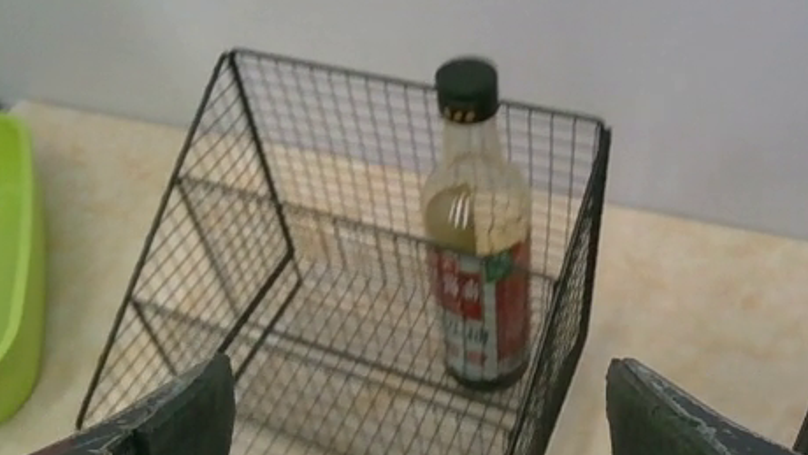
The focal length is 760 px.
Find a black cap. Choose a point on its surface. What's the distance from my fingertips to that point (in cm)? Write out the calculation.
Where the fingertips would meet: at (419, 374), depth ~ 14.9 cm
Black cap: at (468, 88), depth ~ 36.5 cm
Forward = object depth - fingertip depth = 36.5 - 14.9 = 21.6 cm
Right of the fingertips ~ 1.7 cm
Down from the fingertips ~ -10.7 cm
Total distance = sqrt(forward**2 + right**2 + down**2) = sqrt(21.6**2 + 1.7**2 + (-10.7)**2) = 24.2 cm
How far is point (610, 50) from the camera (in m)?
0.60
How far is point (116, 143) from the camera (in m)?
0.82
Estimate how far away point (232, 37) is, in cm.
71.5
